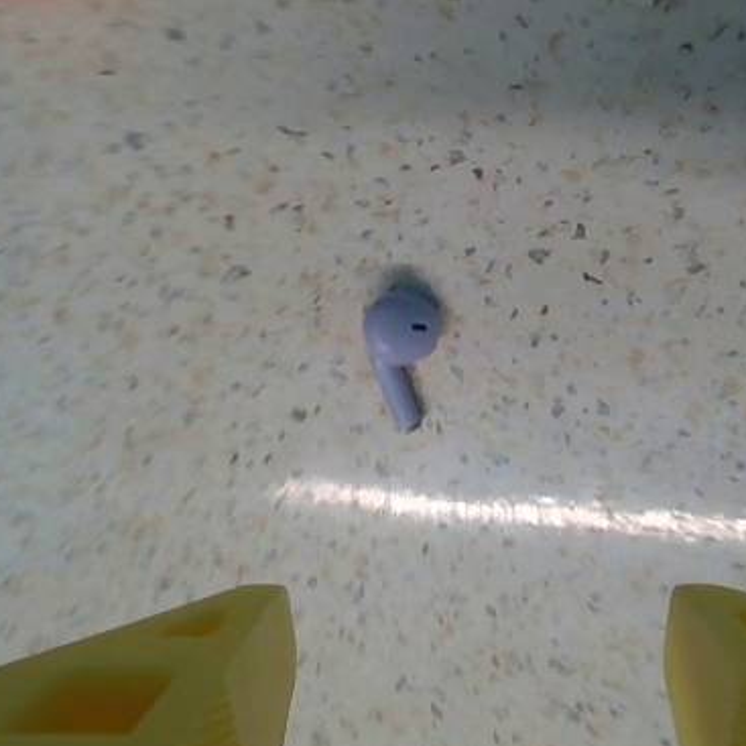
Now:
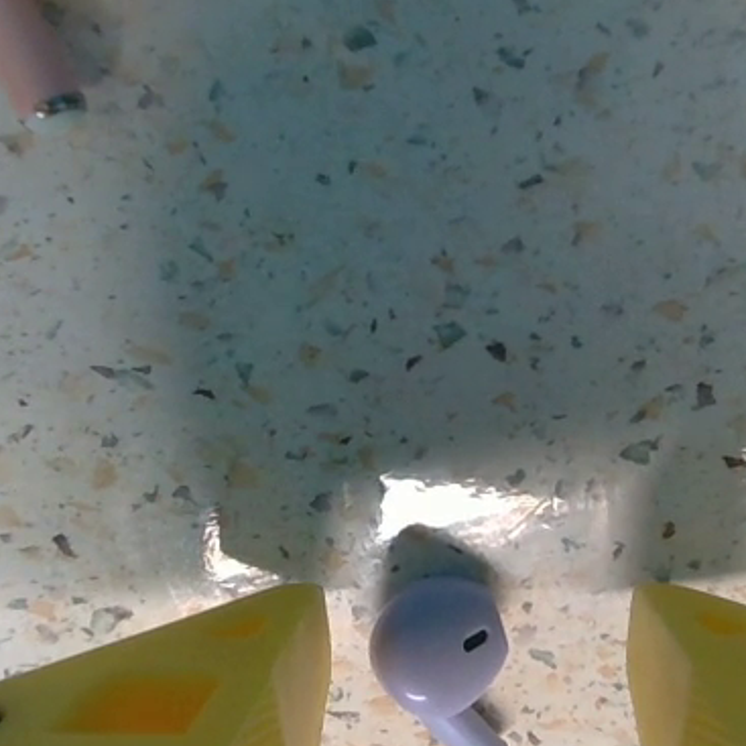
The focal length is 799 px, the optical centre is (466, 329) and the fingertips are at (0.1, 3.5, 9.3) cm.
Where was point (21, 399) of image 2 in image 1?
[239, 133]
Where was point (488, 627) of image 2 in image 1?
[429, 324]
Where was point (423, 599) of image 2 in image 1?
[400, 299]
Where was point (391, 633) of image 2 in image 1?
[376, 307]
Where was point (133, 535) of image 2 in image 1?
[266, 226]
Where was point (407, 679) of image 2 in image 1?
[380, 335]
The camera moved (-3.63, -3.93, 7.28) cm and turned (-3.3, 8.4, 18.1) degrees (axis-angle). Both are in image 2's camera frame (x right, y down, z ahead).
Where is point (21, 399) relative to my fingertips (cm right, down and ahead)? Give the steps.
Same point in image 1: (239, 133)
Lens distortion: small
Without the rotation = (239, 133) rotated by (3.3, -8.4, -18.1) degrees = (41, 177)
Shift in y = 177 − 399 = -222 px
Pixels from centre = 177 − 329 = -152 px
Depth = (focal length × move down − pixels from centre × move ahead) / shift = (799 × (-3.93) − (-152) × 7.28) / (-222) = (-3140.07 − (-1106.56)) / (-222) = -2033.51 / (-222) = 9.2 cm
Right of the camera = (x − centre x) × depth / focal length = (21 − 466) × 9.2 / 799 = -5.1 cm
Down from the camera = (y − centre y) × depth / focal length = (399 − 329) × 9.2 / 799 = 0.8 cm
Offset = (right, down, depth) − fingertips = (-5.1, 0.8, 9.2) − (0.1, 3.5, 9.3) = (-5.2, -2.7, -0.1) cm
Would closing now pinch that exact spot? no
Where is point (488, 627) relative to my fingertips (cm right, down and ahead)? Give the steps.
Same point in image 1: (429, 324)
Lens distortion: small
Without the rotation = (429, 324) rotated by (3.3, -8.4, -18.1) degrees = (305, 309)
Shift in y = 309 − 627 = -318 px
Pixels from centre = 309 − 329 = -20 px
Depth = (focal length × move down − pixels from centre × move ahead) / shift = (799 × (-3.93) − (-20) × 7.28) / (-318) = (-3140.07 − (-145.6)) / (-318) = -2994.47 / (-318) = 9.4 cm
Right of the camera = (x − centre x) × depth / focal length = (488 − 466) × 9.4 / 799 = 0.3 cm
Down from the camera = (y − centre y) × depth / focal length = (627 − 329) × 9.4 / 799 = 3.5 cm
Offset = (right, down, depth) − fingertips = (0.3, 3.5, 9.4) − (0.1, 3.5, 9.3) = (0.2, 0.0, 0.1) cm
Would closing now pinch that exact spot? yes
